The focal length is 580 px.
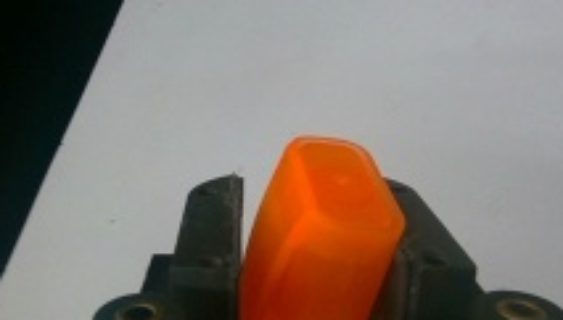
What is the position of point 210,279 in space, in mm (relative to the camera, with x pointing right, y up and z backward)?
(-10, -16, -75)

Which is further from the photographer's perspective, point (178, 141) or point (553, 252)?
point (178, 141)

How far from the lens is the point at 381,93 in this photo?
0.975 feet

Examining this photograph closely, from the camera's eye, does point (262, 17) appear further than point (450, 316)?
Yes

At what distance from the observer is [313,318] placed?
0.274 ft

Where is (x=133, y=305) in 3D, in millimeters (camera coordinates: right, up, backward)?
(-19, -18, -71)

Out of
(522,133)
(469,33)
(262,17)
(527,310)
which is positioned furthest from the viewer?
(262,17)

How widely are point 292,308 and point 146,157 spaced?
0.35 m

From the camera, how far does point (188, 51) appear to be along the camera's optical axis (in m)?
0.43

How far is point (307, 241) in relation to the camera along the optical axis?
0.08m

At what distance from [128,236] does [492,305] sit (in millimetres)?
352

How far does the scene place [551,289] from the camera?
0.21 m

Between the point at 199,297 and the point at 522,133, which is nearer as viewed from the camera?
the point at 199,297

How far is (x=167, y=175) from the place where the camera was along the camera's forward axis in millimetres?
391

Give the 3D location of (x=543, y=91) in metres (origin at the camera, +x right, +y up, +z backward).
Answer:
(0.107, 0.028, -0.243)

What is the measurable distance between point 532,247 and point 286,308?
16.8 cm

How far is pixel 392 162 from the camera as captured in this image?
27.7cm

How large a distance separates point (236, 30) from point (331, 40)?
0.299ft

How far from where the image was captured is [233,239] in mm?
84

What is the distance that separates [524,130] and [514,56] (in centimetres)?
3.6

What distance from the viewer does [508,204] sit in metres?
0.23

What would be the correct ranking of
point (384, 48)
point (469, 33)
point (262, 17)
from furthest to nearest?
point (262, 17) > point (384, 48) > point (469, 33)

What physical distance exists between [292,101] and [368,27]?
2.33 inches
